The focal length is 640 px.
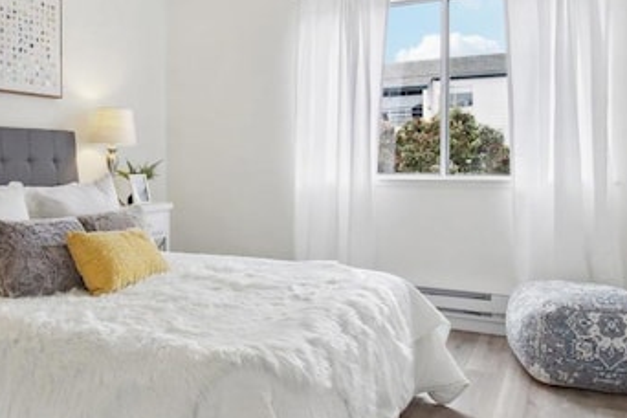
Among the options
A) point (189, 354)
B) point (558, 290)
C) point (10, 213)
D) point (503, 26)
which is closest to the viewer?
point (189, 354)

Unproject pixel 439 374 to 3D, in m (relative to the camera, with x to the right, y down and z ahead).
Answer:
(0.52, 0.70, 2.86)

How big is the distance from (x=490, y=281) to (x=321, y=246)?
41.9 inches

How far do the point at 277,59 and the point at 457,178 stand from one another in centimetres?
150

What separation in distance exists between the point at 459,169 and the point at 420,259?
0.63 meters

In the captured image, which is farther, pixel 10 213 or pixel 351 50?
pixel 351 50

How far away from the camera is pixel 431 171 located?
4.35 meters

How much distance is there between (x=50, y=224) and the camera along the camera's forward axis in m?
2.48

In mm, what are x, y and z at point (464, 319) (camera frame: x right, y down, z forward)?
(925, 690, 4252)

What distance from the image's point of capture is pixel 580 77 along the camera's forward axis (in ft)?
12.7

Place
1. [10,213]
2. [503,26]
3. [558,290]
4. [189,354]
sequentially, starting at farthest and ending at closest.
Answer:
[503,26], [558,290], [10,213], [189,354]

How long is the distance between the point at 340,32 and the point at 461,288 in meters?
1.84

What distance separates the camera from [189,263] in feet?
9.75

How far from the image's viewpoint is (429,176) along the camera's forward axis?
4293mm

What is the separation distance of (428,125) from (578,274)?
125 cm

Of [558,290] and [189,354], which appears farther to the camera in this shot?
[558,290]

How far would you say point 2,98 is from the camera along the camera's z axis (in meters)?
3.39

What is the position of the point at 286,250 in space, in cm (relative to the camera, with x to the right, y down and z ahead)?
(-20, 29, 466)

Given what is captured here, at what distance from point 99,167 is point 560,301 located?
2.84 m

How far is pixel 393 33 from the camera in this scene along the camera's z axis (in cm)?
441

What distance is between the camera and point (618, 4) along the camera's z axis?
3844mm

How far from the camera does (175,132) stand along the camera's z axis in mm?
4901

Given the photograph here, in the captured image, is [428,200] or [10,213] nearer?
[10,213]
